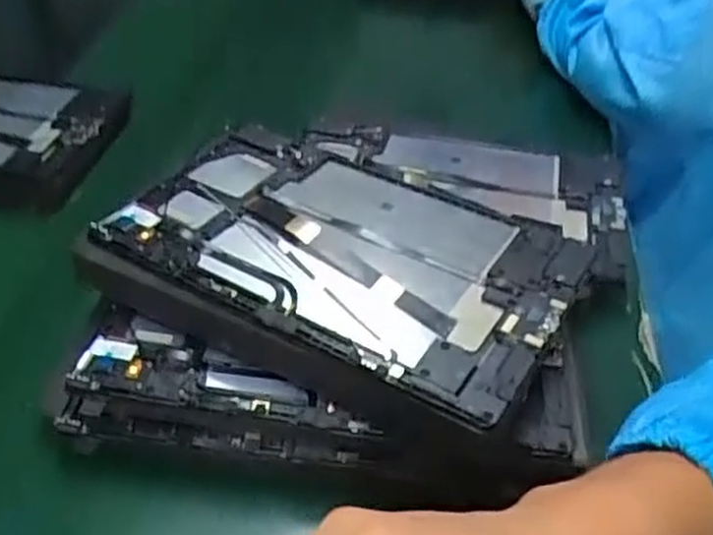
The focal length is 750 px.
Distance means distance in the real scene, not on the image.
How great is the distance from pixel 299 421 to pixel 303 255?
0.094 m

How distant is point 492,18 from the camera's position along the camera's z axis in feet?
3.323

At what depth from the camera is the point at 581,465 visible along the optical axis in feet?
1.131

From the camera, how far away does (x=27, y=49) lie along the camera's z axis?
1623 millimetres

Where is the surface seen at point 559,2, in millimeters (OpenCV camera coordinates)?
(189, -247, 710)

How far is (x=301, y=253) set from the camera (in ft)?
1.328

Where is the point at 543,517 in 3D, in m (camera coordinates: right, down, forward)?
(0.071, 0.095, 0.289)

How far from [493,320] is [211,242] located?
15.5 cm

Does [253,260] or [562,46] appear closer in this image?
[253,260]

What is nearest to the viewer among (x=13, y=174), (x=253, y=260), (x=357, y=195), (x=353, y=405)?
(x=353, y=405)

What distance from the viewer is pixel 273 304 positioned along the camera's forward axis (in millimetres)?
375

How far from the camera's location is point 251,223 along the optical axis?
422 mm

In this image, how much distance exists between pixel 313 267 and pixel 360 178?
0.288 feet

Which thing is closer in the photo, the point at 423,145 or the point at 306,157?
the point at 306,157

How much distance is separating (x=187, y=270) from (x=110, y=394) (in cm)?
7.3

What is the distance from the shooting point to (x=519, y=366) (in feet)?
1.137

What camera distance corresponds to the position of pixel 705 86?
607 mm

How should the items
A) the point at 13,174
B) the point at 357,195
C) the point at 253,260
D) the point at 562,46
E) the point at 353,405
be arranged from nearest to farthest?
the point at 353,405 < the point at 253,260 < the point at 357,195 < the point at 13,174 < the point at 562,46

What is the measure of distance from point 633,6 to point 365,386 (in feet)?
1.451

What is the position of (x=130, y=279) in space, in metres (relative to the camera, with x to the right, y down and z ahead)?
(-0.118, 0.006, 0.388)

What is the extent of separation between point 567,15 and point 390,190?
340 millimetres

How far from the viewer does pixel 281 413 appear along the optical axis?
13.99 inches

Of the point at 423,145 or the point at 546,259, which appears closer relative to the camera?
the point at 546,259
